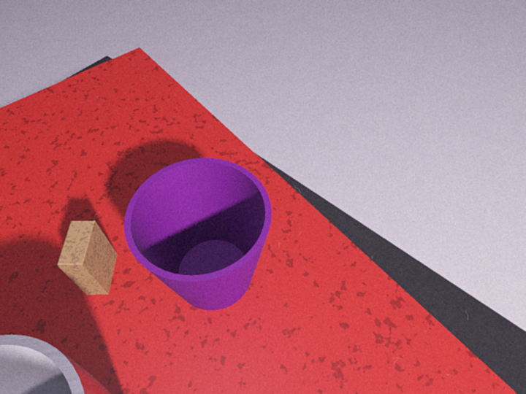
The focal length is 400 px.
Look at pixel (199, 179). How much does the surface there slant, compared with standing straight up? 10 deg
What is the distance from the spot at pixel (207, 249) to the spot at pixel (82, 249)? 9.6 centimetres
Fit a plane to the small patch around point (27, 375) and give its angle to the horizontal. 86 deg
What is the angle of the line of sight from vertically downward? 35 deg
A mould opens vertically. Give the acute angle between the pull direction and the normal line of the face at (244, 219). 80 deg
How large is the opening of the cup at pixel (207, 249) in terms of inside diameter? 8.5 centimetres
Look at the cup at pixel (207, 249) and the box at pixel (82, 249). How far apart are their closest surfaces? 4.2 centimetres
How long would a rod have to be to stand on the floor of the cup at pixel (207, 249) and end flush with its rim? 8.5 centimetres
